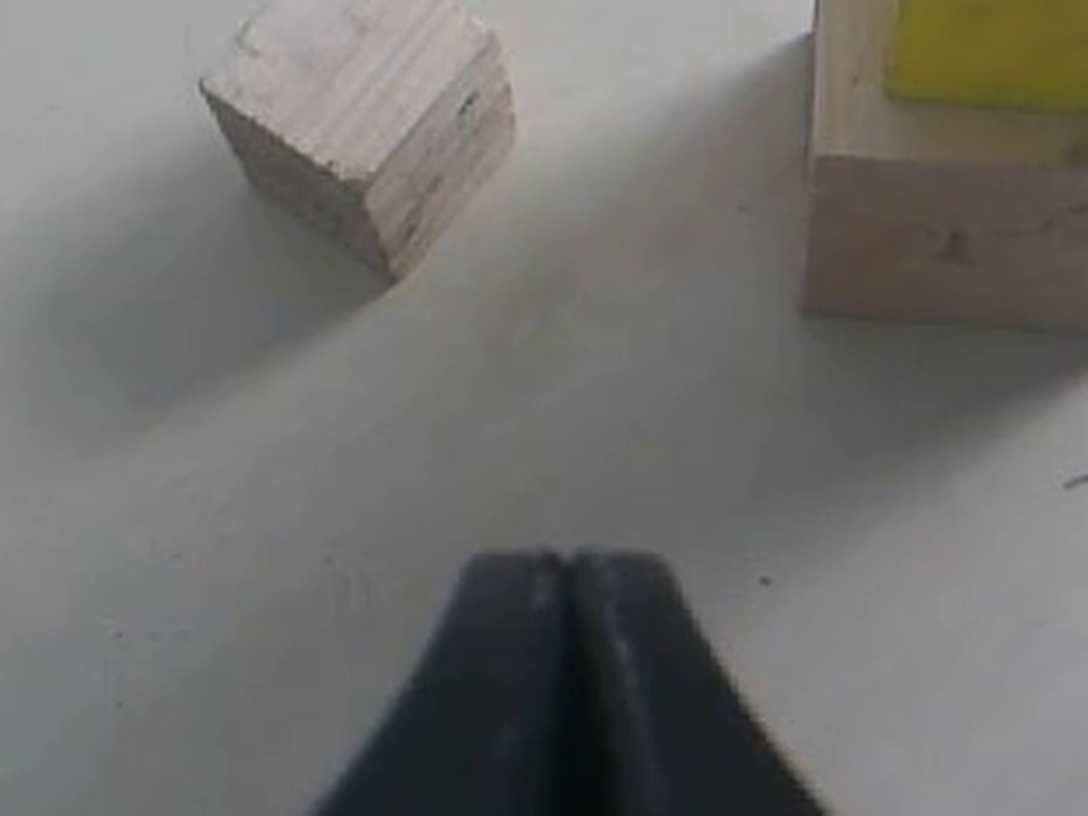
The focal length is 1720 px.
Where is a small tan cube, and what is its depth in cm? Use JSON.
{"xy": [365, 106], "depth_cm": 38.2}
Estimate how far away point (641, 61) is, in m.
0.438
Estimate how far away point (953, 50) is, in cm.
31.6
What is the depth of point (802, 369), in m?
0.397
